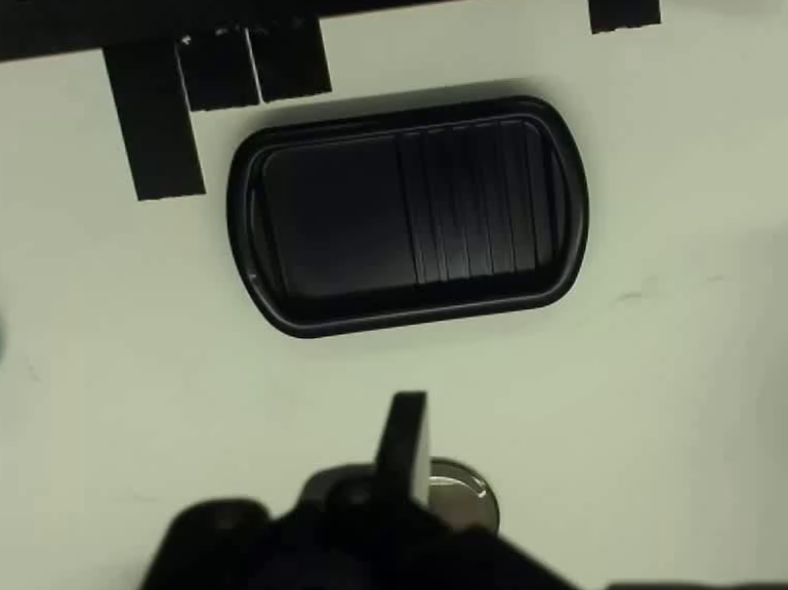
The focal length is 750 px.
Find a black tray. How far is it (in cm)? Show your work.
Pixel: (407, 214)
Edge pixels: (231, 240), (586, 195)
Apparent size = √((586 − 231)² + (240 − 195)²) = 358 px
True size ≈ 25.6 cm
Depth = focal length × true size / apparent size = 750 × 25.6 / 358 = 53.6 cm
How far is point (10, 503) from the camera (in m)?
0.62
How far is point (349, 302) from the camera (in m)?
0.57
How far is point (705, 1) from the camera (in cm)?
52.6
